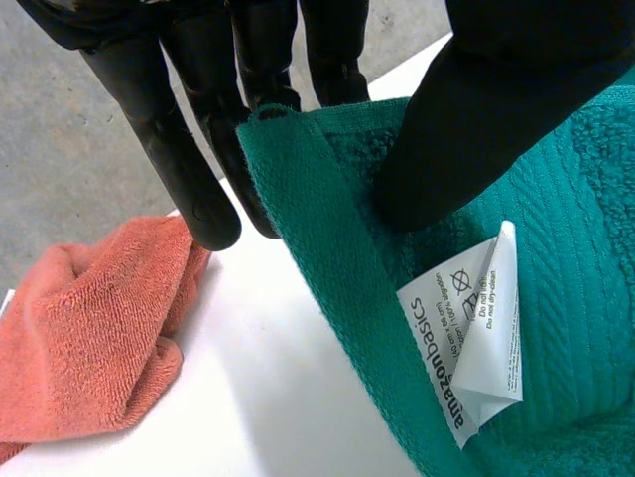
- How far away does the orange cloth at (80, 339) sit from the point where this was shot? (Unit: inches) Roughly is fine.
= 9
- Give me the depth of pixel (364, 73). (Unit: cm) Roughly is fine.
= 67
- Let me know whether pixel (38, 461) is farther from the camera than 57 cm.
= No
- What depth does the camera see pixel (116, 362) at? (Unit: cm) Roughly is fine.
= 23
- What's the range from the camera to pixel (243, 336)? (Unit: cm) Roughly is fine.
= 27
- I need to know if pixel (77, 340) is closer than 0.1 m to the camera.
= No
